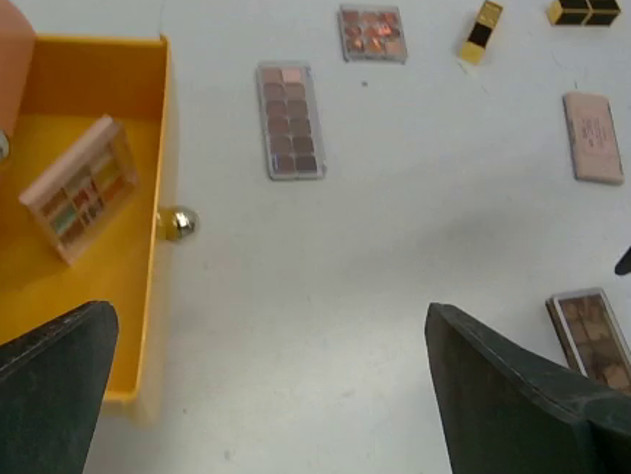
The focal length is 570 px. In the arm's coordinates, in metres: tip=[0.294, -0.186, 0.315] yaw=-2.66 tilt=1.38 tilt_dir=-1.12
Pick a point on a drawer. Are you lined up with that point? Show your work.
Drawer: at (23, 290)
Going straight down, the gripper lands at: (228, 467)
Gap right in the image ≈ -0.132 m
Gap up in the image ≈ 0.087 m
Image right, in the arm's axes = (cos(yaw), sin(yaw)) = (cos(-2.66), sin(-2.66)) = (-0.886, -0.463)
Image up, in the arm's axes = (-sin(yaw), cos(yaw)) = (0.463, -0.886)
Move = gap right · image right + gap up · image up = -0.132 · (-0.886, -0.463) + 0.087 · (0.463, -0.886) = (0.157, -0.016) m
Goal = tip + move = (0.294, -0.186) + (0.157, -0.016) = (0.451, -0.202) m
Distance to move = √(0.157² + (-0.016)²) = 0.158 m
Lined up (within 0.02 m)? 0.158 ≥ 0.02, so no
